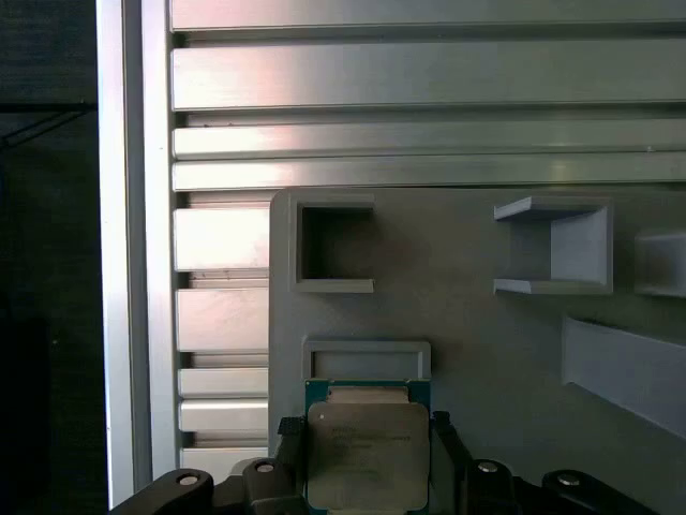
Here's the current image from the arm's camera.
<question>How far should the jaws open to grab the shallow grey cpu holder near (561,235)?</question>
<answer>Around 4.6cm</answer>
<question>depth of the grey fixture plate near (432,247)</question>
<answer>Around 20.4cm</answer>
<question>please estimate depth for the shallow grey cpu holder near (561,235)</question>
<answer>Around 19.5cm</answer>
